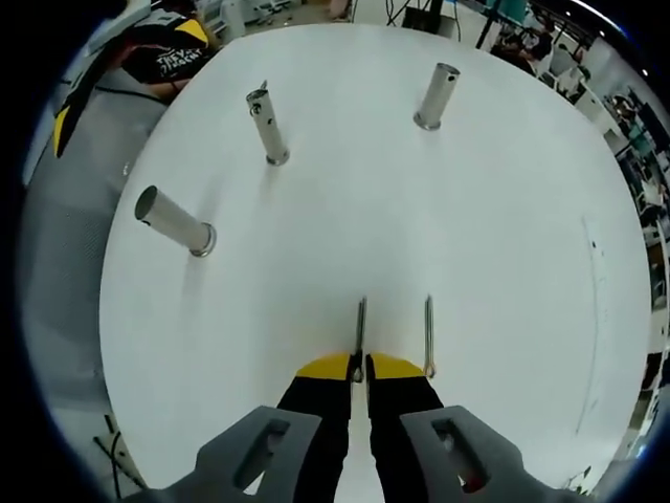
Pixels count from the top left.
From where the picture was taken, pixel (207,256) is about 13.4 cm away.
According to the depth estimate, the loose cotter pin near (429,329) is 12.6 cm from the camera.
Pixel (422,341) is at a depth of 12.4 cm.
